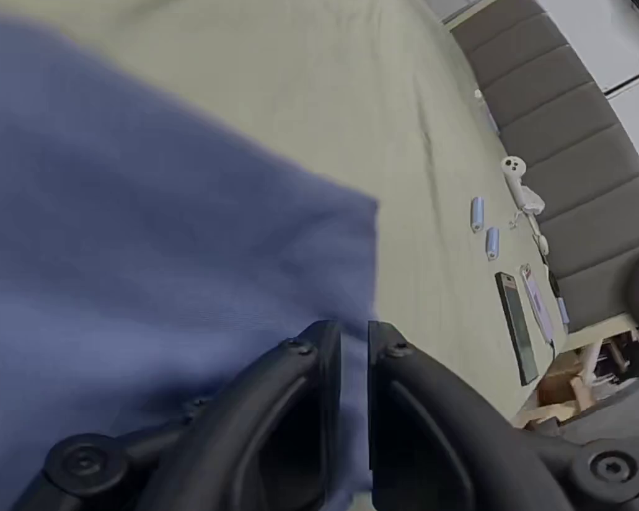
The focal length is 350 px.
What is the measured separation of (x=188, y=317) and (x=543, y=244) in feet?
2.922

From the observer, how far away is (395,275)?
26.1 cm

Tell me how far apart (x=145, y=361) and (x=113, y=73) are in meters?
0.123

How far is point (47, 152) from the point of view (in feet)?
0.342

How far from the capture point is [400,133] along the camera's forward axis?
1.171 feet

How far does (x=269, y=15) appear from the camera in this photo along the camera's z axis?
237 millimetres

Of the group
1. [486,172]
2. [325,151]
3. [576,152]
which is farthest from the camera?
[576,152]

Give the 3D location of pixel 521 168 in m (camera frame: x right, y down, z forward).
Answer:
(0.493, -0.194, 0.746)

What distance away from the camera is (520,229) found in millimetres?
682

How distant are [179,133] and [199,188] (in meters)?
0.027

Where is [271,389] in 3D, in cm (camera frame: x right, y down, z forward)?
(-1.2, 3.2, 8.2)

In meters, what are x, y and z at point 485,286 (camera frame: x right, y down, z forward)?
(0.203, 0.045, 0.406)

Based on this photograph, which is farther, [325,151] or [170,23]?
[325,151]

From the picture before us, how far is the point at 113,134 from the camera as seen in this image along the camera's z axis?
12.6cm

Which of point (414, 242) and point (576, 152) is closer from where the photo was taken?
point (414, 242)

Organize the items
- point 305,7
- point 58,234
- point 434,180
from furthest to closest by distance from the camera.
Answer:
1. point 434,180
2. point 305,7
3. point 58,234

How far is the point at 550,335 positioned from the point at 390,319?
1.699 feet

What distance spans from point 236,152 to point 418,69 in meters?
0.480

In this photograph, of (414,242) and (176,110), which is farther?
(414,242)

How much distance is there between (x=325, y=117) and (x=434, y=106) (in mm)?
329

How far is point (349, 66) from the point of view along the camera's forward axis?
0.314 metres

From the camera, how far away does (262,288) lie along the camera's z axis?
0.165 metres

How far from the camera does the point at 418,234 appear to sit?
1.020 feet
